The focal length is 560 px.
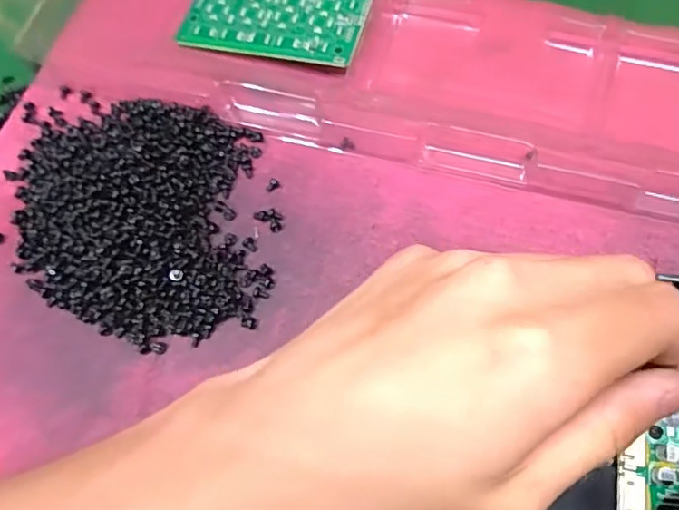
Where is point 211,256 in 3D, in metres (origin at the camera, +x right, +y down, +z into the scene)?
(-0.055, 0.001, 0.257)

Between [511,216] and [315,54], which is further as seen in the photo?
[315,54]

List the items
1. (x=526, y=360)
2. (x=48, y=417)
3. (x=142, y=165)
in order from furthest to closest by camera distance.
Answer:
(x=142, y=165) > (x=48, y=417) > (x=526, y=360)

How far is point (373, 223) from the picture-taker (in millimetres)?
257

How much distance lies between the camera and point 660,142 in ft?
0.818

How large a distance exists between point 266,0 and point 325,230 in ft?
0.435

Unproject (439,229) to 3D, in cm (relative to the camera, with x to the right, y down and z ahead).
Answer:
(4.6, -1.2, 25.2)

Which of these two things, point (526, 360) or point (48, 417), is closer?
point (526, 360)

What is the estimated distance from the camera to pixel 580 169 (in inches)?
9.87

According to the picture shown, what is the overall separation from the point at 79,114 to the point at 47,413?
0.475ft

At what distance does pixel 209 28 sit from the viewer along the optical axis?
30.1cm

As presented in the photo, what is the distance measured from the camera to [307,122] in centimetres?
27.5

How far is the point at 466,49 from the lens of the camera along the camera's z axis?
0.280 meters

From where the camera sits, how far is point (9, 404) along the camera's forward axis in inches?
9.66

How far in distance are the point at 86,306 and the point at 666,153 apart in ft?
0.888

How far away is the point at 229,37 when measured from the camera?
297 millimetres

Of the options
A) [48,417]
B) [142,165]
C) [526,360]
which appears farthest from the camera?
[142,165]

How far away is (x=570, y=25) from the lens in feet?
0.909

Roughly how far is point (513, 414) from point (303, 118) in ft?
0.636

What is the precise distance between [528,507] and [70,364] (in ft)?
0.645

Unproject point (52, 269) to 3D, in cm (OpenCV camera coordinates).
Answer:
(-12.5, 0.7, 26.4)

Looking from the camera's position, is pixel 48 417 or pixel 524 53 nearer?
pixel 48 417

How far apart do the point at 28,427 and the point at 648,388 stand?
0.758ft
